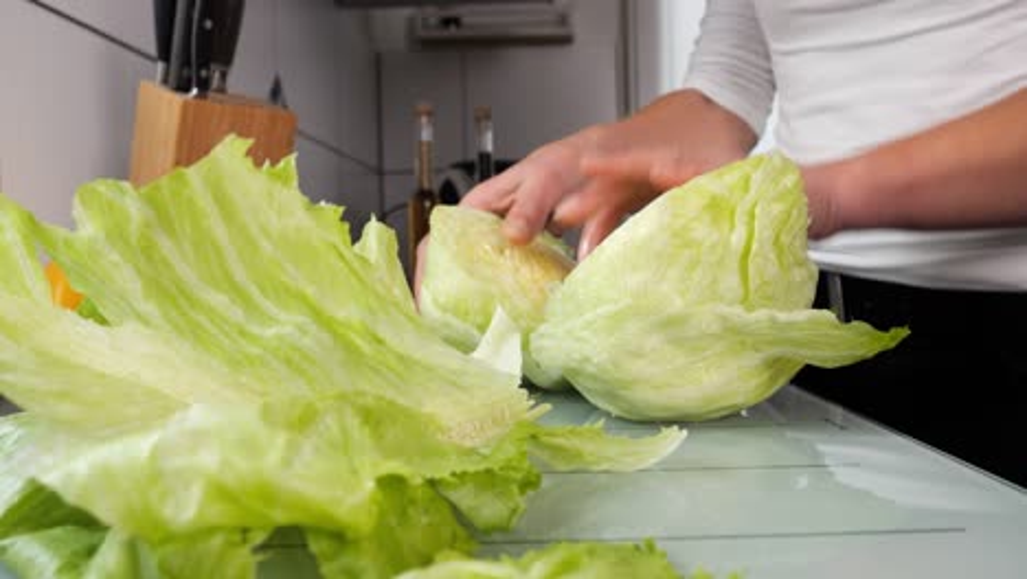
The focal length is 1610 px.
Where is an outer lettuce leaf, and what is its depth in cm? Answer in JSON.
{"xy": [266, 290], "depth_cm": 66.4}
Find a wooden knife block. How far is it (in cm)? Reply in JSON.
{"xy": [202, 130], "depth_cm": 119.3}
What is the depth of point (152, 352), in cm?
64.7
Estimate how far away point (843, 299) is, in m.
1.184
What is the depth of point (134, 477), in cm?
55.6
